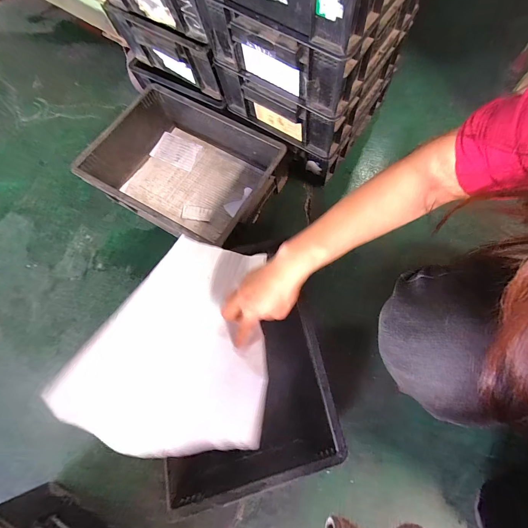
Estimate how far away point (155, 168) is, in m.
0.571
